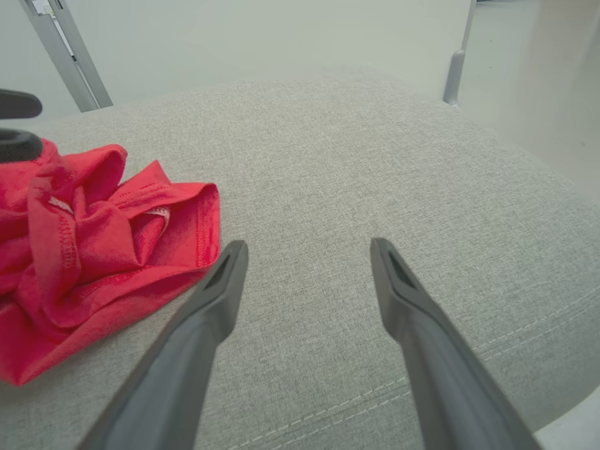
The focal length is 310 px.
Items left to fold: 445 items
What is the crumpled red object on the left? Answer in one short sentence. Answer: It is a bunched-up piece of red fabric, probably a garment.
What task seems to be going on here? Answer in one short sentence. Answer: The robot seems to be handling a piece of crumpled cloth, perhaps to fold or move it.
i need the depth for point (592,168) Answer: 87.3 centimetres
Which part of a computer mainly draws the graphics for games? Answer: The graphics card (GPU)
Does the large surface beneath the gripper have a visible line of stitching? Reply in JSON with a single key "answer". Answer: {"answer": "yes"}
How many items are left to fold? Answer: 445 items
